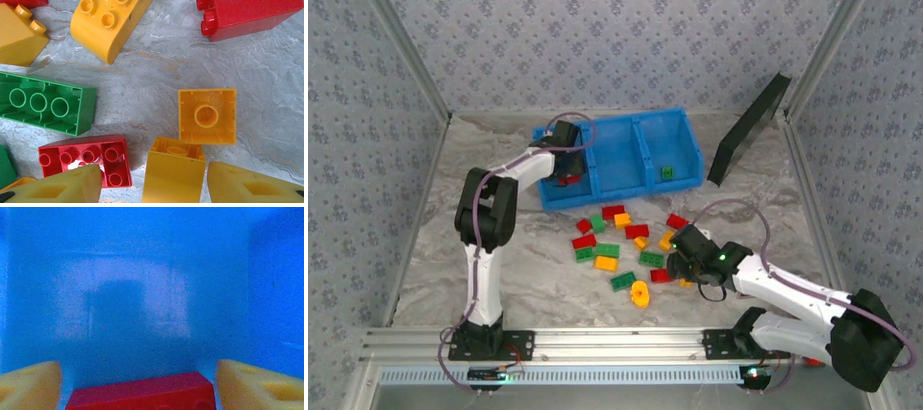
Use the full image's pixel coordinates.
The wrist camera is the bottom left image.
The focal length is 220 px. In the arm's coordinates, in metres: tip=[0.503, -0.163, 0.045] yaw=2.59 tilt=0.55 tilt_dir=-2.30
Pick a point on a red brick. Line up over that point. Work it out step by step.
Red brick: at (141, 401)
Spot straight below the gripper: (133, 363)
Error right in the image ≈ 0.002 m
Error up in the image ≈ -0.011 m
Image right, in the arm's axes = (cos(yaw), sin(yaw)) = (cos(2.59), sin(2.59)) = (-0.852, 0.524)
Image up, in the arm's axes = (-sin(yaw), cos(yaw)) = (-0.524, -0.852)
Move = error right · image right + error up · image up = 0.002 · (-0.852, 0.524) + (-0.011) · (-0.524, -0.852) = (0.004, 0.010) m
New position = tip + move = (0.503, -0.163) + (0.004, 0.010) = (0.507, -0.153) m
Distance to move = √(0.004² + 0.010²) = 0.011 m
Already lined up (within 0.02 m)? 0.011 < 0.02, so yes
